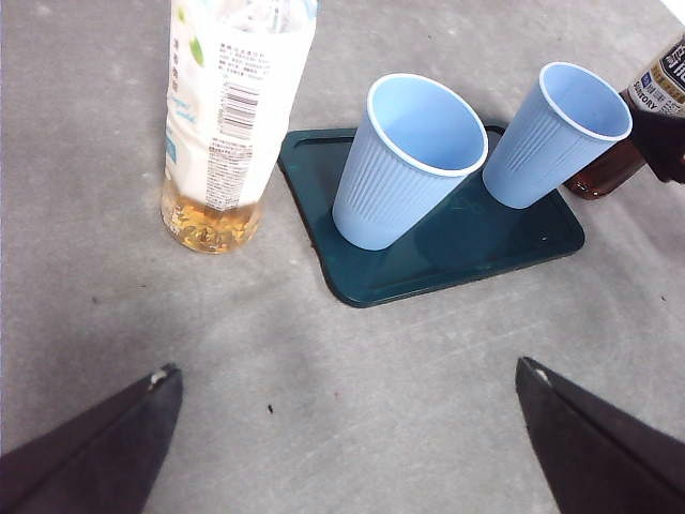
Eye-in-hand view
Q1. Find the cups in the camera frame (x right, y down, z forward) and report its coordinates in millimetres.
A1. (33, -56, 282)

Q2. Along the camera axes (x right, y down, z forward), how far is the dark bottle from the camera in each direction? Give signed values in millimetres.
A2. (249, -81, 489)

